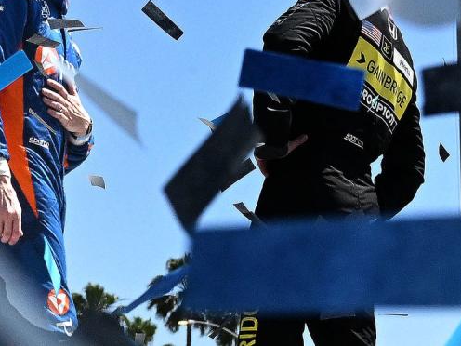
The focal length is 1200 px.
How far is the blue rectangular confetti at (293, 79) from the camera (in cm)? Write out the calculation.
Edges: (241, 68), (362, 91)
Actual size: about 30.4 cm
Apparent size = sqrt((362 - 241)^2 + (91 - 68)^2) = 123 px
Distance from the camera = focal length * actual size / apparent size = 1200 * 30.4 / 123 = 296.6 cm
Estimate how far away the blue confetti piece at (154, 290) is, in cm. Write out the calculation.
Edges: (118, 316), (186, 265)
Actual size: about 19.6 cm
Apparent size = sqrt((186 - 118)^2 + (316 - 265)^2) = 85 px
Distance from the camera = focal length * actual size / apparent size = 1200 * 19.6 / 85 = 276.7 cm
